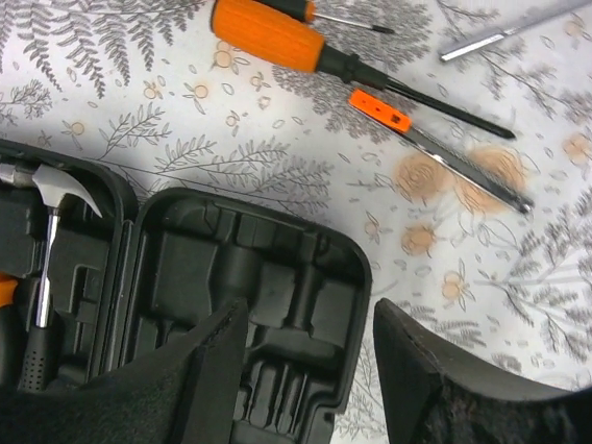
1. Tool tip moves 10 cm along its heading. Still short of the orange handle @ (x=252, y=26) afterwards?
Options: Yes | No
Yes
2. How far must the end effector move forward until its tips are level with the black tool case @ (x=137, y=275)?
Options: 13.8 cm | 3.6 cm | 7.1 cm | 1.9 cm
7.1 cm
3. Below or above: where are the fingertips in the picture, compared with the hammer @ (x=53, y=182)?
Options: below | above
below
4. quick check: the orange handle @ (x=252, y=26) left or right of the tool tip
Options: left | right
left
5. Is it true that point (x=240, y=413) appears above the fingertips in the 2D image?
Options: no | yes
no
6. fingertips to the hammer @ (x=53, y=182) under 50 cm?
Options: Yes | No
Yes
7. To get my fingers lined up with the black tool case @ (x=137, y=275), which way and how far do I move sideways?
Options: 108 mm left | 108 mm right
108 mm left
